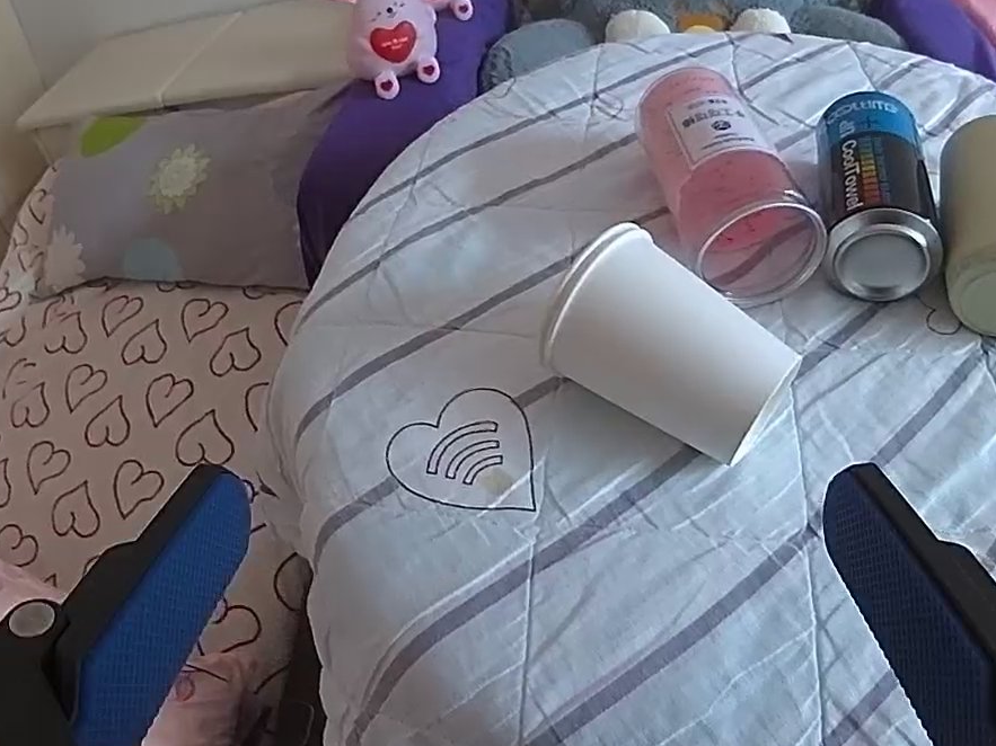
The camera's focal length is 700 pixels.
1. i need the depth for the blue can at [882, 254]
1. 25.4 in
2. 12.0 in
2.
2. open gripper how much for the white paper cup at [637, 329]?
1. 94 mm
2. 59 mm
2.
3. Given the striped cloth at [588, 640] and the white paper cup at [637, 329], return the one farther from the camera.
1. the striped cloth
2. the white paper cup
2.
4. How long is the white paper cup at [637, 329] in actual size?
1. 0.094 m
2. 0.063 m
1.
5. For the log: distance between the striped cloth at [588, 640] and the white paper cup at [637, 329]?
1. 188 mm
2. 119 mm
2.
